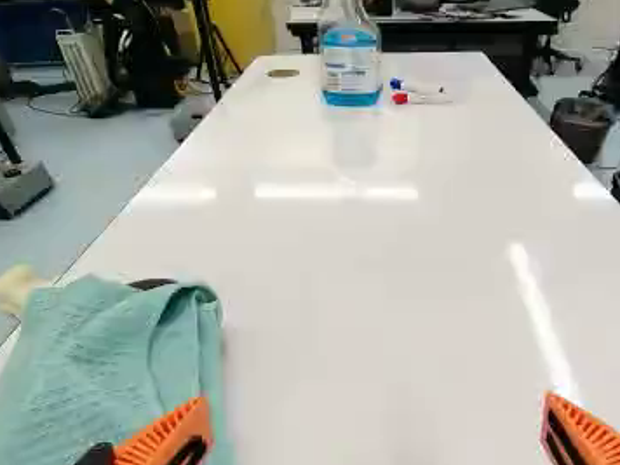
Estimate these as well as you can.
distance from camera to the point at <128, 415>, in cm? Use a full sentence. The estimated depth of the point at <128, 415> from the camera is 22.2 centimeters.
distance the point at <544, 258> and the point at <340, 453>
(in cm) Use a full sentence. Between the point at <544, 258> and the point at <340, 453>, the distance is 28.0 centimeters.
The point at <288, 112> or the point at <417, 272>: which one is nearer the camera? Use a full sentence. Between the point at <288, 112> and the point at <417, 272>, the one that comes first in depth is the point at <417, 272>.
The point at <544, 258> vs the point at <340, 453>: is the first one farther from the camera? Yes.
